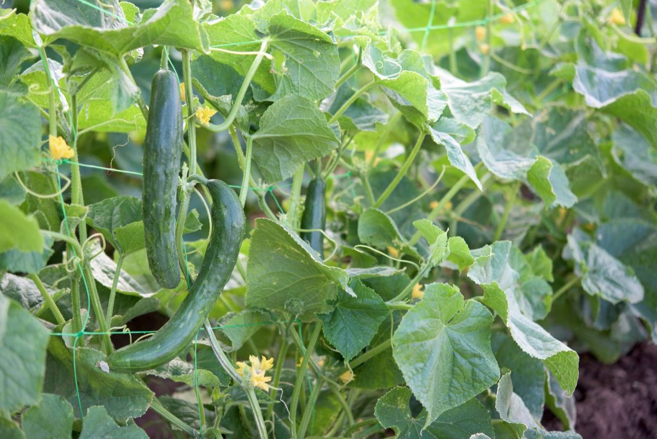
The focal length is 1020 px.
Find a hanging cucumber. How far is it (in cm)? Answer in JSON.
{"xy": [162, 176], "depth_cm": 97.2}
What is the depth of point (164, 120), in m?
0.972
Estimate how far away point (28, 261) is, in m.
0.923
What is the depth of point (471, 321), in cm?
110.3
